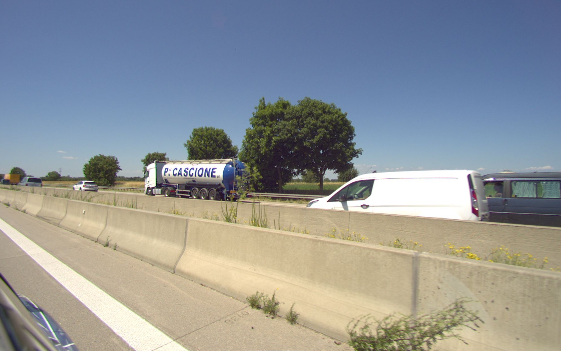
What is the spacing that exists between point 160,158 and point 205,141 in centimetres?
1737

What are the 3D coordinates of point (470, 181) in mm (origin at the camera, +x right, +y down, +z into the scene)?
(4114, 146, 6170)

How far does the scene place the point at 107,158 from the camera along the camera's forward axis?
3029 inches

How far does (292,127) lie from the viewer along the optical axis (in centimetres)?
2971

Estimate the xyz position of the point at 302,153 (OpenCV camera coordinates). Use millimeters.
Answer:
(3131, -2371, 34151)

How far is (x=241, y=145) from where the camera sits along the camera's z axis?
120ft

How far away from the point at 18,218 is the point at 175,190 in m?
17.4

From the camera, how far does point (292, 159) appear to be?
106 ft

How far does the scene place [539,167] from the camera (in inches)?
226

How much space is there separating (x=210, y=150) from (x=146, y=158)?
19.7m

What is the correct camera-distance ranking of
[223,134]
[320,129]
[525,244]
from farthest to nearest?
[223,134] → [320,129] → [525,244]

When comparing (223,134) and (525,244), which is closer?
(525,244)

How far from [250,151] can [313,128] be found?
11.1 metres

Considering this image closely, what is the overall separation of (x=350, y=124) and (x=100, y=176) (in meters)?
66.7

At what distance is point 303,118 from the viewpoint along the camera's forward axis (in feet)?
97.0

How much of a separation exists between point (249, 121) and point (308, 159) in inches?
348

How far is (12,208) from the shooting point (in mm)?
15371

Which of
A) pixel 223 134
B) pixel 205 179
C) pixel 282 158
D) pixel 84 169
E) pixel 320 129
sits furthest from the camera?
pixel 84 169

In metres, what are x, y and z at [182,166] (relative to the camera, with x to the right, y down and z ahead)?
(-9.22, -0.74, 28.64)

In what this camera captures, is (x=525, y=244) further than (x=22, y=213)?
No

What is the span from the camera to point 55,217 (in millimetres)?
9713

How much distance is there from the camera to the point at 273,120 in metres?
32.3

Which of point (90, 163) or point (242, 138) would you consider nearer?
point (242, 138)
